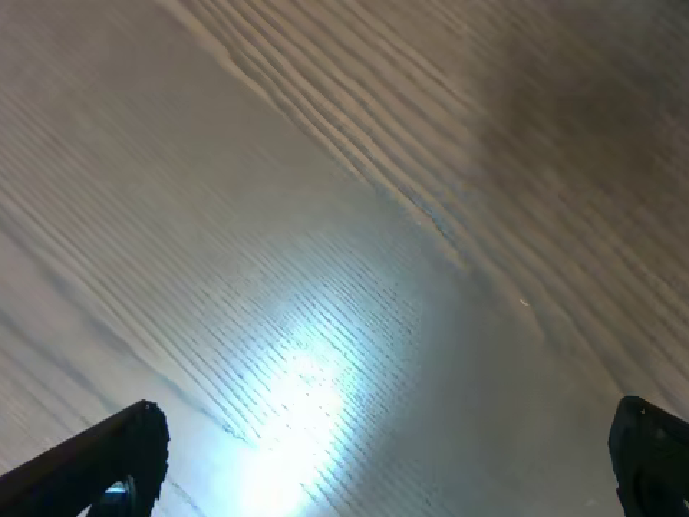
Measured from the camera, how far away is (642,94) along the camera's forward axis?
250 mm

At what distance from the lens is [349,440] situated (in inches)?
11.90

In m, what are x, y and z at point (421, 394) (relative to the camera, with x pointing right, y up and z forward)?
(0.049, -0.085, 0.290)

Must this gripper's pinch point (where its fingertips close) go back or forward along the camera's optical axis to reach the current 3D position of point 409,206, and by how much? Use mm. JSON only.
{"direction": "forward", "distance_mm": 188}

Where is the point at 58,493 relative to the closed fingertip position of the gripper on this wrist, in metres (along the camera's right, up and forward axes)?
(-0.047, 0.001, -0.027)

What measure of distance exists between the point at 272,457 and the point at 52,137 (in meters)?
0.264

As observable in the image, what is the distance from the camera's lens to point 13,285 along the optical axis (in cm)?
34.8

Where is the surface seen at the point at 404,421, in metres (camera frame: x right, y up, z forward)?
(0.038, -0.103, 0.293)

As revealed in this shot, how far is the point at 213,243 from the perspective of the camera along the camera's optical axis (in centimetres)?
31.2

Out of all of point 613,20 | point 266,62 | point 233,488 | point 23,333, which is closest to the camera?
point 613,20

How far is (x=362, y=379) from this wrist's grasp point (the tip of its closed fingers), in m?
0.207

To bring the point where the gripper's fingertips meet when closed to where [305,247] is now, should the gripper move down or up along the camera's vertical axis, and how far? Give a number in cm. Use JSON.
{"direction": "up", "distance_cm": 4.1}

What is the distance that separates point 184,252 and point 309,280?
0.286 feet

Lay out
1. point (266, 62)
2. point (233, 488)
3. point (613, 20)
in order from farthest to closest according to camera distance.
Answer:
1. point (233, 488)
2. point (266, 62)
3. point (613, 20)

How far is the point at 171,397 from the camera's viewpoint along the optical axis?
328mm

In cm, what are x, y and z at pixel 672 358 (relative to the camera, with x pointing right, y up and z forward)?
(19.1, -5.8, 25.6)

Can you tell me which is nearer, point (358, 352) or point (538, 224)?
point (538, 224)

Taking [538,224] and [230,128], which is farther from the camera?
[230,128]

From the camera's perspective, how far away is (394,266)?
28.8 centimetres

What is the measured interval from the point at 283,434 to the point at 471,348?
137 mm

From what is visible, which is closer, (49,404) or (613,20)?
(613,20)

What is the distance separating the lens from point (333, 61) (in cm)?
28.7

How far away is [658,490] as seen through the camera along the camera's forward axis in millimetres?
78

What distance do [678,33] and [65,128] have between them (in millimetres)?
386

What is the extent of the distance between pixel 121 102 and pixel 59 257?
0.381 ft

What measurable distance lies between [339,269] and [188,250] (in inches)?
4.04

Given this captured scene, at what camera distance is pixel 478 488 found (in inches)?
11.28
